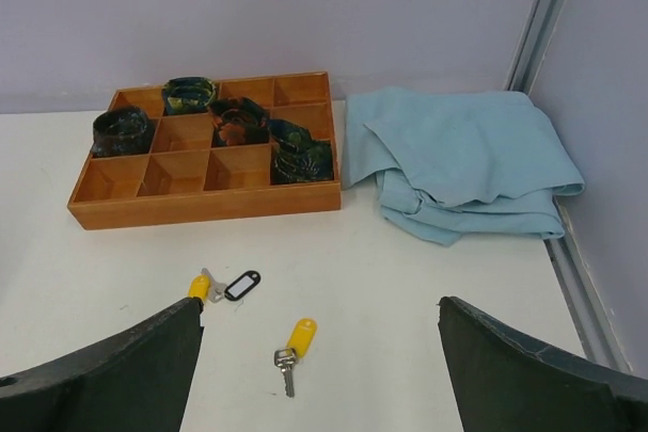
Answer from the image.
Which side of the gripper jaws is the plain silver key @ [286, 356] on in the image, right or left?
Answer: left
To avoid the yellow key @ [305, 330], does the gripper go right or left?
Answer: right
